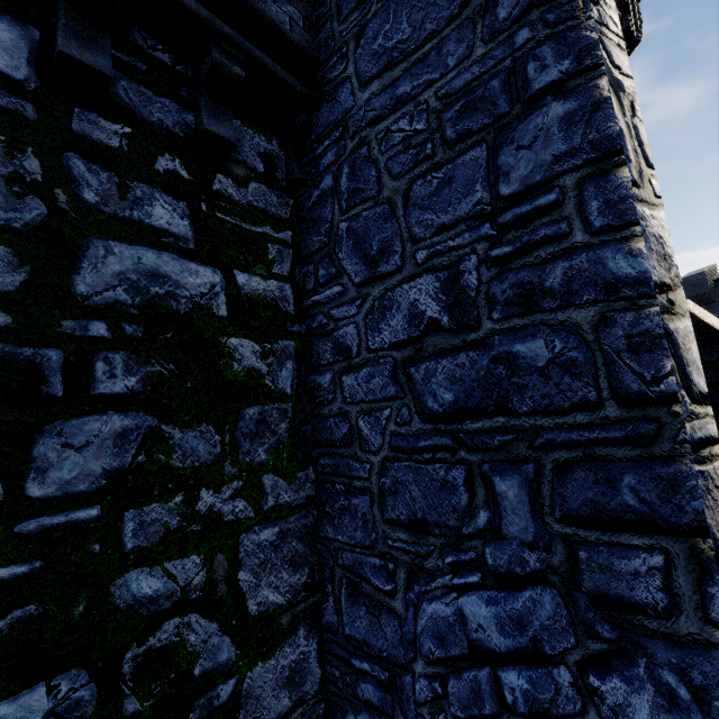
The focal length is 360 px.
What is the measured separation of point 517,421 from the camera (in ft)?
7.61

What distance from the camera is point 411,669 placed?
105 inches

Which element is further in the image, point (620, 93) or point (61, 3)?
point (61, 3)

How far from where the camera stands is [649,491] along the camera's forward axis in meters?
1.88

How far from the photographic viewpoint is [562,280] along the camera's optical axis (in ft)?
7.19

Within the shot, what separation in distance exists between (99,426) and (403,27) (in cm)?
408

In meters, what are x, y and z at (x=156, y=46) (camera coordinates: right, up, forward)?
(-1.79, 2.76, 3.18)

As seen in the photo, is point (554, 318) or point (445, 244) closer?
point (554, 318)

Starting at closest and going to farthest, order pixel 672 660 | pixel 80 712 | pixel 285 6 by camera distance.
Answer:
pixel 672 660, pixel 80 712, pixel 285 6

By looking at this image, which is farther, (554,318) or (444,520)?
(444,520)

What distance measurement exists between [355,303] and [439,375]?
44.3 inches

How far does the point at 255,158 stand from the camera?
377cm

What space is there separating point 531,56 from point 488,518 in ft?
10.2

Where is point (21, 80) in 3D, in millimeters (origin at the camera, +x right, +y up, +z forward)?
(-2274, 1881, 2422)

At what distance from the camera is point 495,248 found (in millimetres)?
2486

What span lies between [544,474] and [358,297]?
2.07 m

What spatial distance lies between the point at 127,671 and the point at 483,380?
2991 millimetres

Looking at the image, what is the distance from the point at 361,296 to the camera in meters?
3.34

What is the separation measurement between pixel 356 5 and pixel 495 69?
82.7 inches

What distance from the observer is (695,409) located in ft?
6.33

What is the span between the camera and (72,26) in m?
2.59

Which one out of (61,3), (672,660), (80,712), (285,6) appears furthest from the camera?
(285,6)

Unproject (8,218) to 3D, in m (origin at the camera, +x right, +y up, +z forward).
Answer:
(-2.20, 0.88, 2.25)
